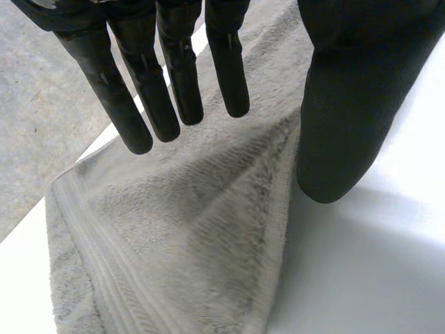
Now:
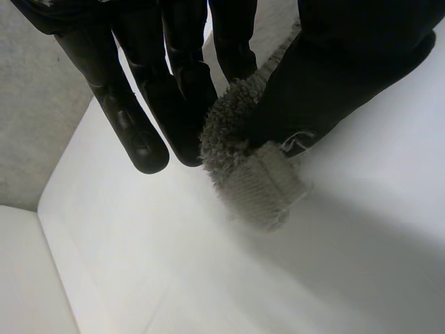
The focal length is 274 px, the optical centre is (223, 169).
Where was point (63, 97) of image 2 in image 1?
[29, 169]
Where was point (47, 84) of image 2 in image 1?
[14, 154]
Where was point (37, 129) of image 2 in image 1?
out of view
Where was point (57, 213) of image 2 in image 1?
out of view
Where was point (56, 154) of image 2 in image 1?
[1, 232]
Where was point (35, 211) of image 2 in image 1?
out of view
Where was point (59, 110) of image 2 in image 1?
[20, 182]
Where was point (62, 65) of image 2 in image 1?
[37, 136]
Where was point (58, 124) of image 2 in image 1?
[14, 198]
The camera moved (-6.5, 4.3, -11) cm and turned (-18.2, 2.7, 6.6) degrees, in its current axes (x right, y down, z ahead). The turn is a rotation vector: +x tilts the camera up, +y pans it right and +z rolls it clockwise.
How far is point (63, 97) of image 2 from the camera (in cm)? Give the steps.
Same point in image 1: (29, 169)
Lens distortion: small
Without the rotation = (29, 169) rotated by (18.2, -2.7, -6.6) degrees = (-3, 103)
Shift in x = -3 - 63 = -66 px
Pixels from centre = -3 - 223 = -226 px
Depth = (focal length * move right - pixels from centre * move ahead) / shift = (274 * (-6.5) - (-226) * (-11)) / (-66) = (-1781 - 2486) / (-66) = -4267 / (-66) = 64.7 cm
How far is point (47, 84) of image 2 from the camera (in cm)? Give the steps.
Same point in image 1: (14, 154)
Lens distortion: small
Without the rotation = (14, 154) rotated by (18.2, -2.7, -6.6) degrees = (-26, 88)
Shift in x = -26 - 47 = -73 px
Pixels from centre = -26 - 223 = -249 px
Depth = (focal length * move right - pixels from centre * move ahead) / shift = (274 * (-6.5) - (-249) * (-11)) / (-73) = (-1781 - 2739) / (-73) = -4520 / (-73) = 61.9 cm
